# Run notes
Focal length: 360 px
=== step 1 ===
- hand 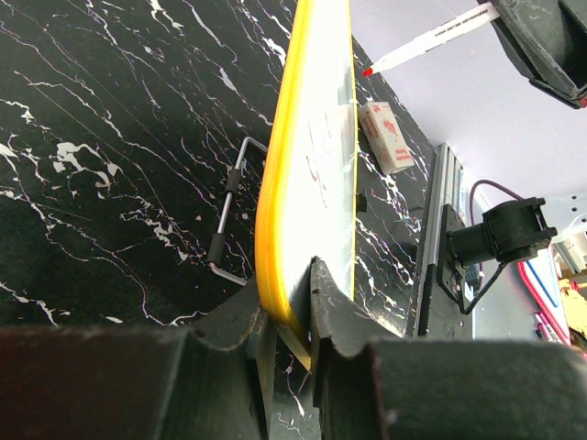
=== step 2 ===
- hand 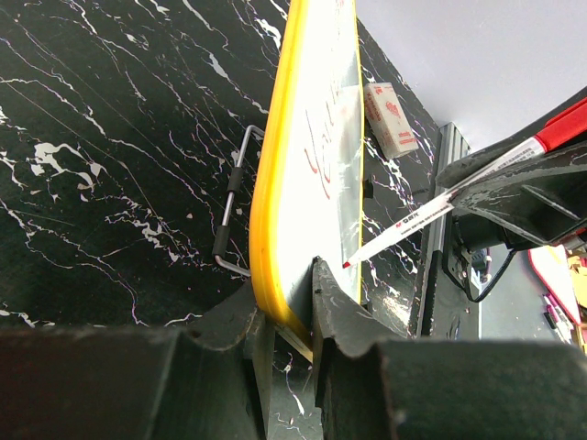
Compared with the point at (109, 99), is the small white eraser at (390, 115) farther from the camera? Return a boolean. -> True
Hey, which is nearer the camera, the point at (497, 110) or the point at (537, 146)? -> The point at (537, 146).
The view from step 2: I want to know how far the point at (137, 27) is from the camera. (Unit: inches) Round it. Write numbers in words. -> Twelve inches.
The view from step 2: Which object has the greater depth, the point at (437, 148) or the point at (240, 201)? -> The point at (437, 148).
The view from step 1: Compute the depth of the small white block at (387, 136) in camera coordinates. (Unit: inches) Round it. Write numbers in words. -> Twenty-two inches.
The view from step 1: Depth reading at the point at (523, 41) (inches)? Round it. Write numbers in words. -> Eight inches.
